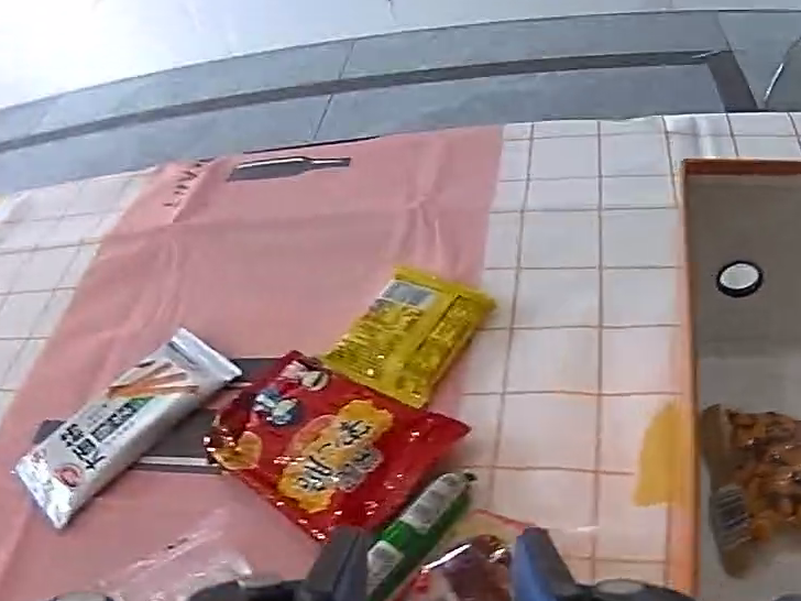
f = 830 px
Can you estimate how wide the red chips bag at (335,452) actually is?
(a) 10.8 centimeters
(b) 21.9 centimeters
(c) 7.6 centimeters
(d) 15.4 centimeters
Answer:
(c)
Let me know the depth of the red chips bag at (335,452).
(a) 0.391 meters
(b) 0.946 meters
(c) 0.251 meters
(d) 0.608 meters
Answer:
(a)
